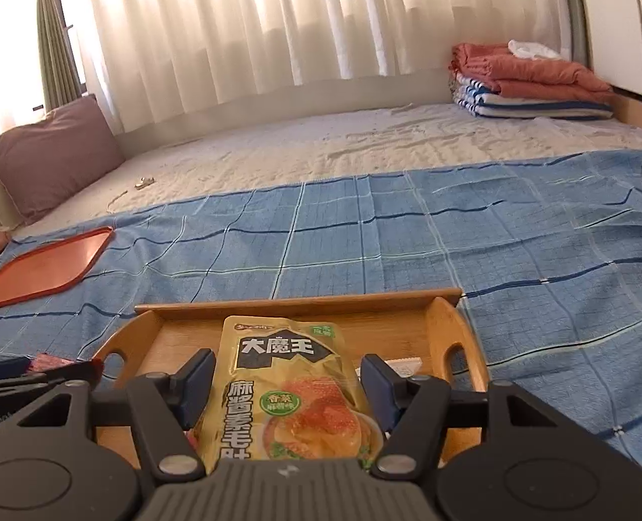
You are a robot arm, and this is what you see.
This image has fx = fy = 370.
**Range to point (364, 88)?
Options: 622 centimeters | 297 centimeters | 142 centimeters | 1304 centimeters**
142 centimeters

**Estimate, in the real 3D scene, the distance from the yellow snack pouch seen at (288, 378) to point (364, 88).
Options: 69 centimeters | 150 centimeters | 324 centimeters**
150 centimeters

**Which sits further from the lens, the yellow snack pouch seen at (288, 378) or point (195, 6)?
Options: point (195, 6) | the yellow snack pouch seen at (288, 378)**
point (195, 6)

